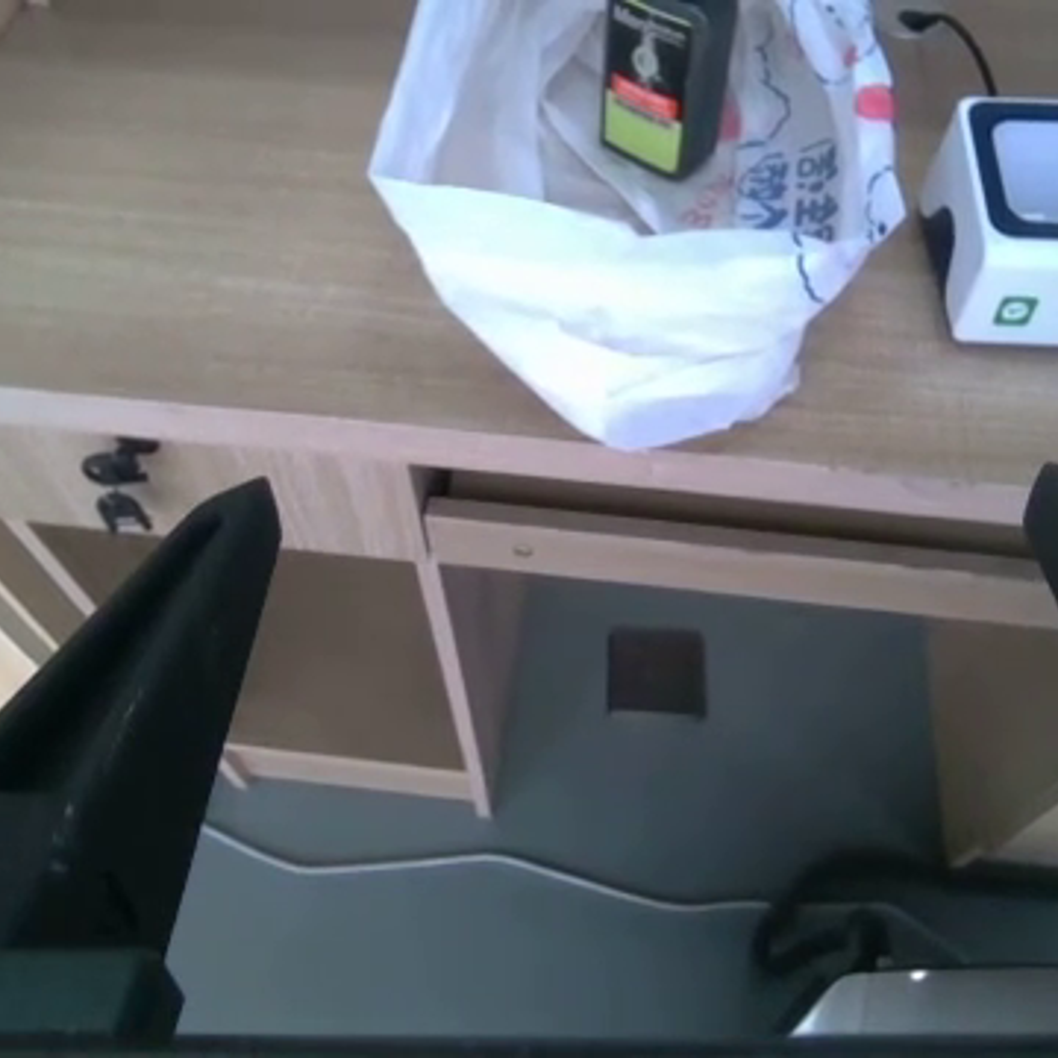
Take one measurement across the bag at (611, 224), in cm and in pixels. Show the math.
Actual size ≈ 22.1 cm
Edges: (401, 224), (894, 224)
Apparent size = 894 - 401 = 493 px
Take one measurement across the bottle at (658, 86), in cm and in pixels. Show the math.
Actual size ≈ 6.3 cm
Edges: (606, 84), (724, 90)
Apparent size = √((724 - 606)² + (90 - 84)²) = 118 px
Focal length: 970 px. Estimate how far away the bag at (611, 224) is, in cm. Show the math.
Depth = focal length × actual size / apparent size = 970 × 22.1 / 493 = 43.5 cm
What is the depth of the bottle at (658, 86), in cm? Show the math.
Depth = focal length × actual size / apparent size = 970 × 6.3 / 118 = 51.8 cm
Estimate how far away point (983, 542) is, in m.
0.54
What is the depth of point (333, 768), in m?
1.01
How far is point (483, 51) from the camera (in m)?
0.51
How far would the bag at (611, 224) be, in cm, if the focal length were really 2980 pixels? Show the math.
Depth = focal length × actual size / apparent size = 2980 × 22.1 / 493 = 133.6 cm
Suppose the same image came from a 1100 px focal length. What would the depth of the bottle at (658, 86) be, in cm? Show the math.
Depth = focal length × actual size / apparent size = 1100 × 6.3 / 118 = 58.7 cm
